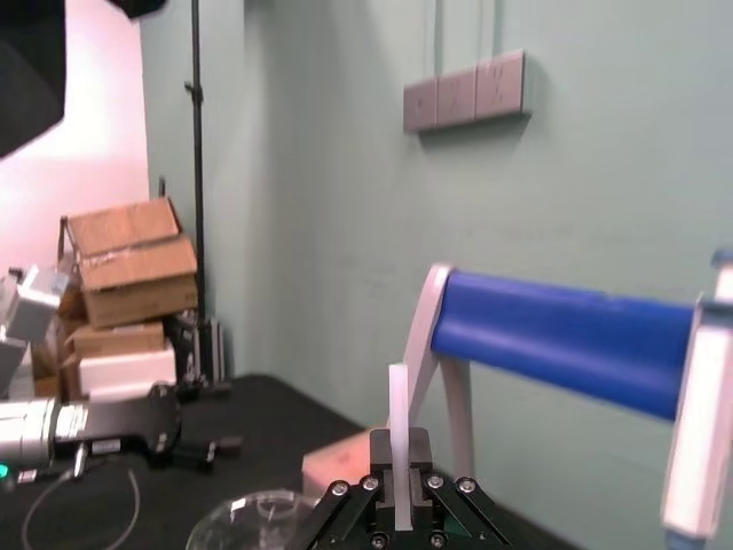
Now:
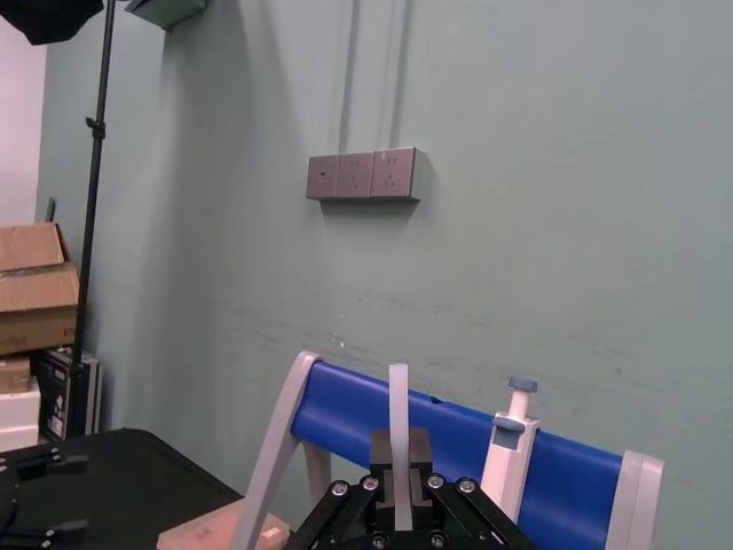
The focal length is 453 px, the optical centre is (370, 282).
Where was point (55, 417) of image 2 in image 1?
[188, 372]
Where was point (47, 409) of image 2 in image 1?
[181, 366]
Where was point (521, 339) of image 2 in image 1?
[669, 252]
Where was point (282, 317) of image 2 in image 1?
[388, 260]
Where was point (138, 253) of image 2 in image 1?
[241, 216]
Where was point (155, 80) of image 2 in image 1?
[239, 43]
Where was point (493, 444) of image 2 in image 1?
[697, 329]
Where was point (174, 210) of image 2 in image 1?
[271, 168]
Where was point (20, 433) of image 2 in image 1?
hidden
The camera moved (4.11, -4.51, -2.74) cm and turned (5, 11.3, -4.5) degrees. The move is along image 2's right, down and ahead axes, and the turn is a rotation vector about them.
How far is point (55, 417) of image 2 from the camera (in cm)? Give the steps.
Same point in image 1: (188, 372)
Lens distortion: small
Without the rotation = (188, 372) rotated by (-5, -11.3, 4.5) degrees = (59, 406)
Disparity in y = 406 − 417 = -11 px
Pixels from centre = 406 − 282 = 124 px
Depth = (focal length × move down − pixels from centre × move ahead) / disparity = (453 × (-4.51) − 124 × (-2.74)) / (-11) = (-2043.03 − (-339.76)) / (-11) = -1703.27 / (-11) = 154.8 cm
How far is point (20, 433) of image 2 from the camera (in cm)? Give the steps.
Same point in image 1: hidden, so can't triangulate
Depth ≈ 144.6 cm
